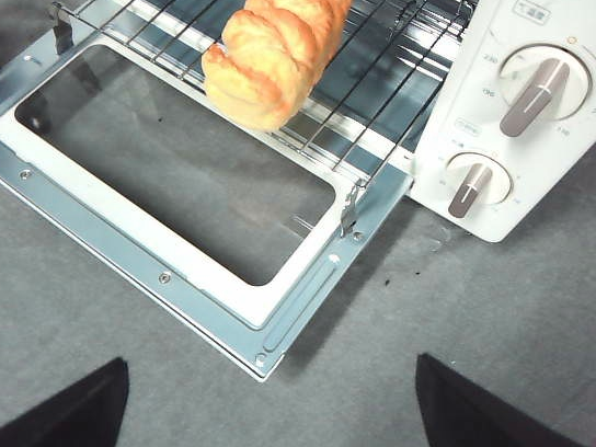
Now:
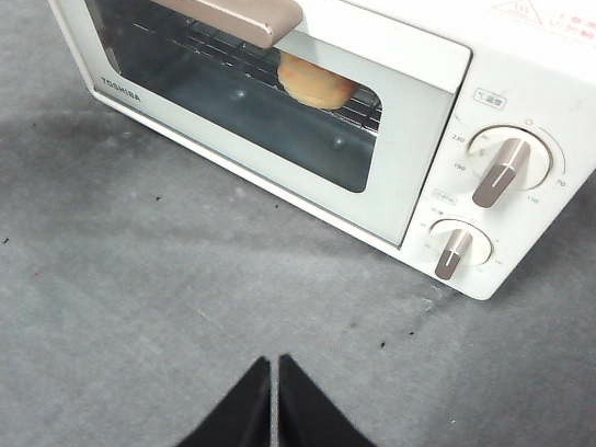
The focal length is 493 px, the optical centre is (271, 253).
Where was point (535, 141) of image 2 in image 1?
[575, 63]
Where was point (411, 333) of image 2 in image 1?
[417, 273]
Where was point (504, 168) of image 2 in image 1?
[539, 90]
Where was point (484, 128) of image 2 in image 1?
[521, 47]
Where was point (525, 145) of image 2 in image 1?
[564, 66]
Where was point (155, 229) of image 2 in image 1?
[156, 154]
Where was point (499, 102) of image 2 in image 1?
[541, 15]
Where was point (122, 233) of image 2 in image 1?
[122, 157]
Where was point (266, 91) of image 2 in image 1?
hidden
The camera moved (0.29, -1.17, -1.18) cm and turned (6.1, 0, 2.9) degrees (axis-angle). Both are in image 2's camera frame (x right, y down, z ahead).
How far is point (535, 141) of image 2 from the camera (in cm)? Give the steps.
Match in image 1: (575, 63)
Lens distortion: small
Without the rotation = (575, 63) rotated by (-6.1, 0, -2.9) degrees = (556, 107)
Disparity in y = 107 − 141 = -34 px
Pixels from centre = 107 − 253 = -146 px
Depth = (focal length × move down − pixels from centre × move ahead) ÷ disparity = (493 × (-1.17) − (-146) × (-1.18)) ÷ (-34) = (-576.81 − 172.28) ÷ (-34) = -749.09 ÷ (-34) = 22.0 cm
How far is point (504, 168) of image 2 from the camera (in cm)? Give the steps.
Match in image 1: (539, 90)
Lens distortion: small
Without the rotation = (539, 90) rotated by (-6.1, 0, -2.9) degrees = (524, 134)
Disparity in y = 134 − 168 = -34 px
Pixels from centre = 134 − 253 = -119 px
Depth = (focal length × move down − pixels from centre × move ahead) ÷ disparity = (493 × (-1.17) − (-119) × (-1.18)) ÷ (-34) = (-576.81 − 140.42) ÷ (-34) = -717.23 ÷ (-34) = 21.1 cm
